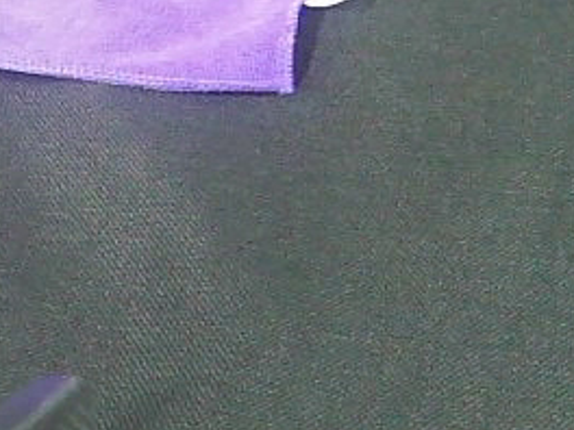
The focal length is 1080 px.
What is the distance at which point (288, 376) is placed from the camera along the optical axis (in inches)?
14.15

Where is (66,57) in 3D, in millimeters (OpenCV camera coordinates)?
(-87, -63, 449)

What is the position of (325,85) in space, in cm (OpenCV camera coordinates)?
(1.5, -5.0, 42.0)

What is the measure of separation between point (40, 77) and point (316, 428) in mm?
189

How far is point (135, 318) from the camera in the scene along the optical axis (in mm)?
381

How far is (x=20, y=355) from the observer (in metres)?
0.38

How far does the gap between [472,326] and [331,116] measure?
0.10m

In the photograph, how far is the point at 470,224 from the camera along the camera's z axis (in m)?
0.38

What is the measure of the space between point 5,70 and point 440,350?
214 millimetres

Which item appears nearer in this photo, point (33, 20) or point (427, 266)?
point (427, 266)

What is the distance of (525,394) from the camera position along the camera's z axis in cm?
34.1

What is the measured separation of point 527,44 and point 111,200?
16.7cm

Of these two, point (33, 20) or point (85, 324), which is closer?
point (85, 324)

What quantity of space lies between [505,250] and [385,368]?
5.8cm

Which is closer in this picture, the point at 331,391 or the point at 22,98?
the point at 331,391

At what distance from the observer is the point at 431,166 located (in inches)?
15.42

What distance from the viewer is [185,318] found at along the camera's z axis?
1.238 ft

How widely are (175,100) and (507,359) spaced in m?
0.17

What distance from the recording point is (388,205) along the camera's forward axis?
1.267 feet

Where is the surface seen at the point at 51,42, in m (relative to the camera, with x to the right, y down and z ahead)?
(-0.094, -0.070, 0.455)

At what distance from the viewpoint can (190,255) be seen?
39.1 cm
